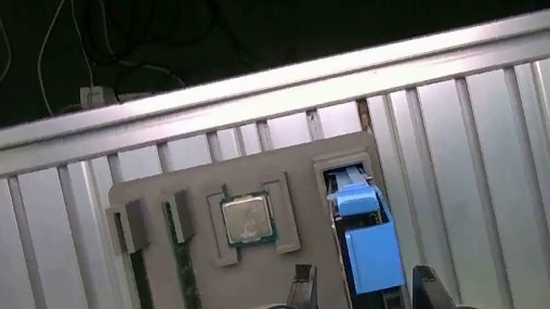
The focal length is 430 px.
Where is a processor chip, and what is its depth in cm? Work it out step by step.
Location: (247, 213)
Endpoints: (243, 196), (253, 243)
Size in pixels = √((253 - 243)² + (243 - 196)²) = 48 px
True size ≈ 3.5 cm
Distance from the camera = focal length · true size / size in pixels = 430 · 3.5 / 48 = 31.4 cm
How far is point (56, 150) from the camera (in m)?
0.328
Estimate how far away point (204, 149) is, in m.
0.328
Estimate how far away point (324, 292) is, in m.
0.322
